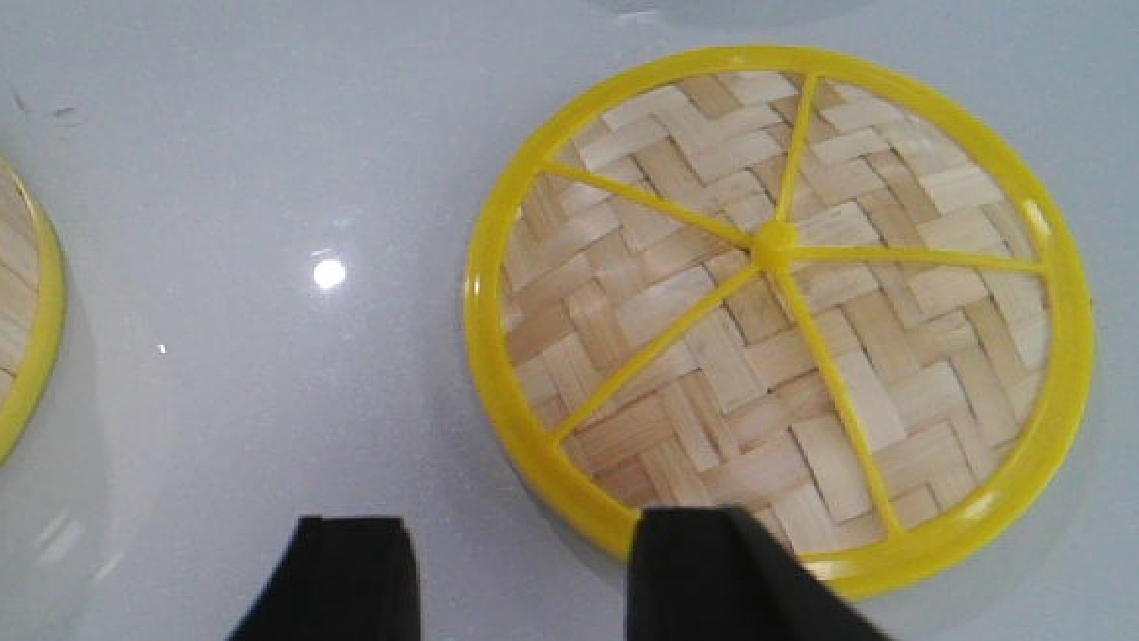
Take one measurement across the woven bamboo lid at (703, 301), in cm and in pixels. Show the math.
Actual size ≈ 22.1 cm
Opposite edges: (467, 260), (1092, 369)
Apparent size = √((1092 - 467)² + (369 - 260)²) = 634 px
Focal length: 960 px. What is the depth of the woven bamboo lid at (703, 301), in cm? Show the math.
Depth = focal length × actual size / apparent size = 960 × 22.1 / 634 = 33.5 cm
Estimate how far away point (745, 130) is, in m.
0.37
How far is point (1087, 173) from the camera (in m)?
0.39
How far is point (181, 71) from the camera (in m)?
0.45
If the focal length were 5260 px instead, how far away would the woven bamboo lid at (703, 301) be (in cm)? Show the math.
Depth = focal length × actual size / apparent size = 5260 × 22.1 / 634 = 183.4 cm
